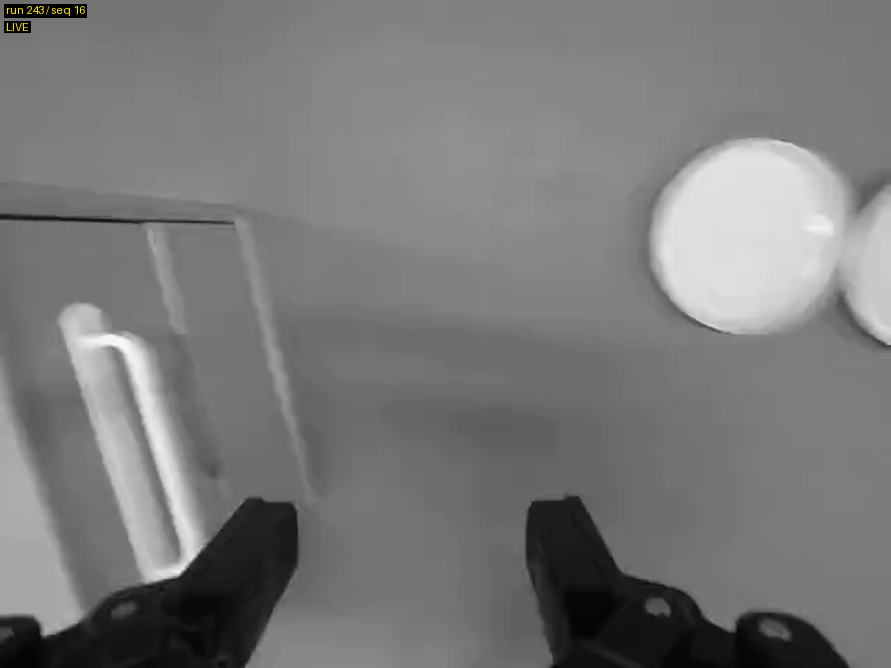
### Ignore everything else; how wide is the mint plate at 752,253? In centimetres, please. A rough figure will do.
Around 19 centimetres

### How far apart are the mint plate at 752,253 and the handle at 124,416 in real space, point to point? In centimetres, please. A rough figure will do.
Around 57 centimetres

